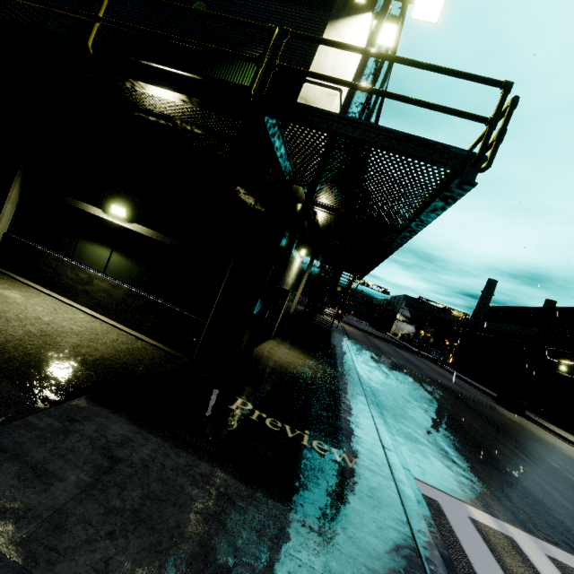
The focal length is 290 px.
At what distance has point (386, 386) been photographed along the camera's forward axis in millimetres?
14320

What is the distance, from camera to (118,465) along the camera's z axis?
3230 millimetres

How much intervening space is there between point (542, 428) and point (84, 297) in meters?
29.5

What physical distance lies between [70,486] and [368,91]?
5611mm

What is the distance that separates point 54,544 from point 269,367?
6.81 m

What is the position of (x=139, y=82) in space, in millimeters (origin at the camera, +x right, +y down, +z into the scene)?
(-2297, -3191, 4469)

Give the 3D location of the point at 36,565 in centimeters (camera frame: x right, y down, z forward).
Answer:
(-183, 204, 210)

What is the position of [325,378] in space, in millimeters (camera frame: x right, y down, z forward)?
(1362, 3254, 10258)

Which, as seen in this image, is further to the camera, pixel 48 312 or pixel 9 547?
pixel 48 312

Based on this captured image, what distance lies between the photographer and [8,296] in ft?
22.5

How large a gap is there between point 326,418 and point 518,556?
3880 millimetres

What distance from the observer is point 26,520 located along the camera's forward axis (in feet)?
7.72

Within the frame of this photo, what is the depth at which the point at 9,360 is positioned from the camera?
15.6ft

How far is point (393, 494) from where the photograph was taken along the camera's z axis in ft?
15.7

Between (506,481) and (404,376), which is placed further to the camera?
(404,376)

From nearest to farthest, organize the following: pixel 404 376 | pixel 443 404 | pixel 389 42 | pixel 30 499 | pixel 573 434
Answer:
pixel 30 499 → pixel 389 42 → pixel 443 404 → pixel 404 376 → pixel 573 434

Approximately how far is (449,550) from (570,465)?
1422 cm

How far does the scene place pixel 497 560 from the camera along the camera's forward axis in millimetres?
4602

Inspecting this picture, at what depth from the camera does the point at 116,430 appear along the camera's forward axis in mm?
3727

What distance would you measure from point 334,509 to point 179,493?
2.10m

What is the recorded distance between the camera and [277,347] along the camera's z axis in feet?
39.4

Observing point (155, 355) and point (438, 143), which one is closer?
point (438, 143)

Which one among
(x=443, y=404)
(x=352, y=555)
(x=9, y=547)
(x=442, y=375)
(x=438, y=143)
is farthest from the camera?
(x=442, y=375)
